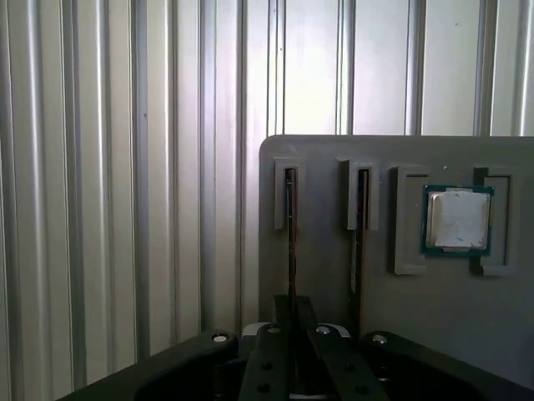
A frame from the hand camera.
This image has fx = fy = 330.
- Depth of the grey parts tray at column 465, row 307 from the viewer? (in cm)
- 18.5 cm
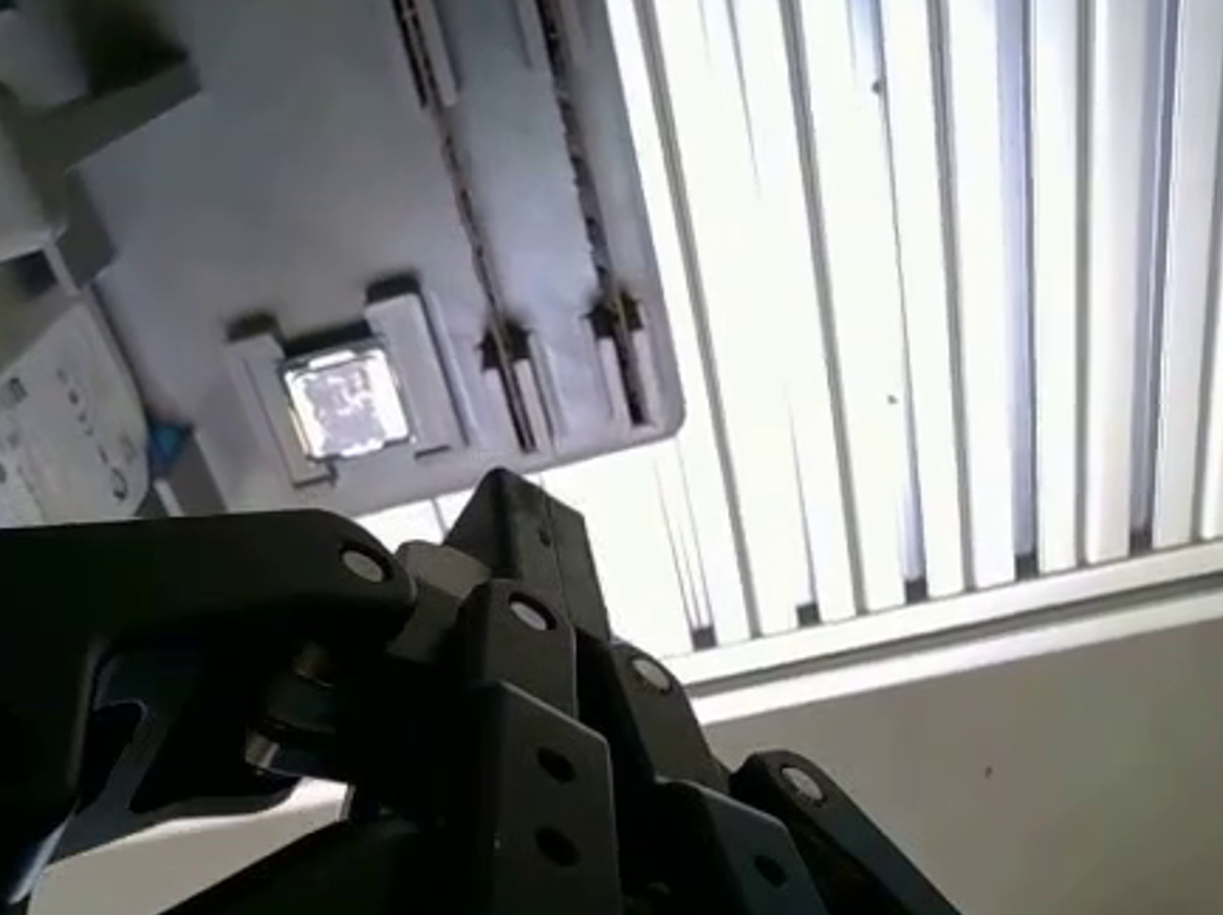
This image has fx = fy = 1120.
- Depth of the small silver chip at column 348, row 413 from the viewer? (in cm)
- 35.8 cm
